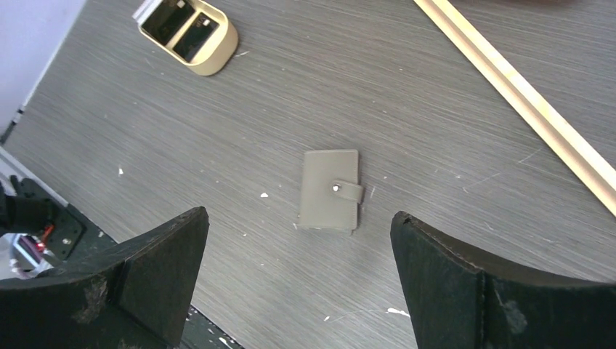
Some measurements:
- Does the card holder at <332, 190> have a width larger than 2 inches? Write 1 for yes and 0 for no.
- 1
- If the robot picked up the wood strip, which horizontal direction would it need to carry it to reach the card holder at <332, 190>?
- left
